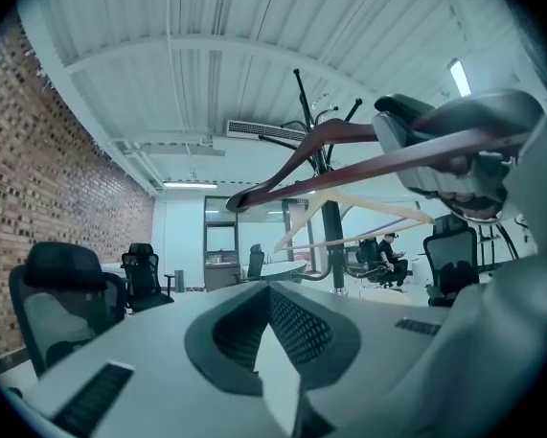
1. Work out whether point (215, 121) or point (174, 228) is the more distant one.
Point (174, 228).
2. Give me the range from the camera to point (195, 283). Round it.
Around 3.9 m.
3. quick check: point (295, 216) or point (244, 275) closer to cam?
Point (244, 275).
4. Depth to point (271, 220), please. Round it.
Around 5.6 m.
5. Check whether the distance from the camera to point (144, 170) is below 1 m. Write 1 for yes and 0 for no.
0
6. How far is point (295, 216) from point (271, 220)? Round it.
Around 1.1 m.
7. I'd like to know the distance between point (174, 228) and point (215, 121). Round it.
Around 3.5 m.
